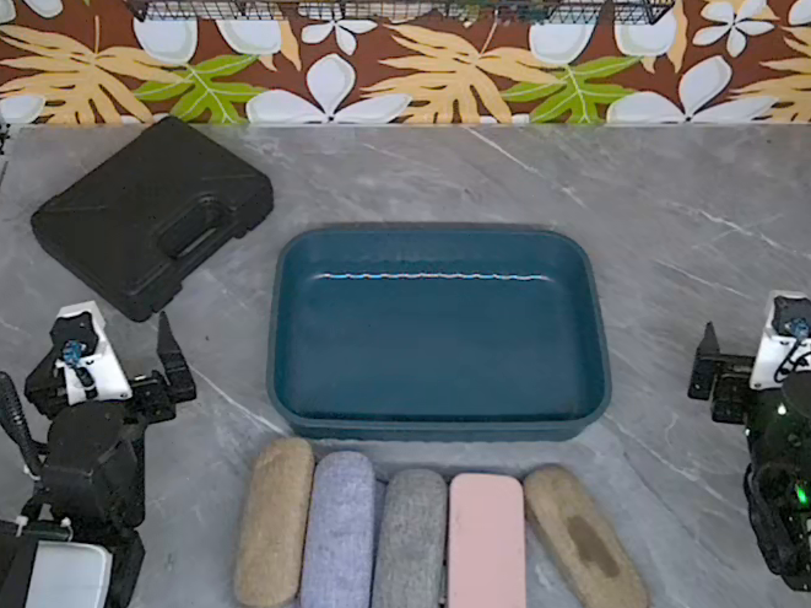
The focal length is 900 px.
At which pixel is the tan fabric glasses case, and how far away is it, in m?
(277, 500), 0.838 m
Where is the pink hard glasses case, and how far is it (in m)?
(487, 510), 0.835 m
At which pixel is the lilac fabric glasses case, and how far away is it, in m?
(336, 568), 0.798 m
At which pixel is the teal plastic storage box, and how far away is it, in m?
(469, 327), 1.033 m
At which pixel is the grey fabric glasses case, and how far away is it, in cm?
(410, 555), 80.6 cm
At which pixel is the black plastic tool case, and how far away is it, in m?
(129, 227), 1.058 m
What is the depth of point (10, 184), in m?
1.178
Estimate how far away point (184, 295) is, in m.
1.064
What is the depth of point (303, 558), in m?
0.807
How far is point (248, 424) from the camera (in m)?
0.960
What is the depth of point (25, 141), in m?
1.239
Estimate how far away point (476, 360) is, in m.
0.993
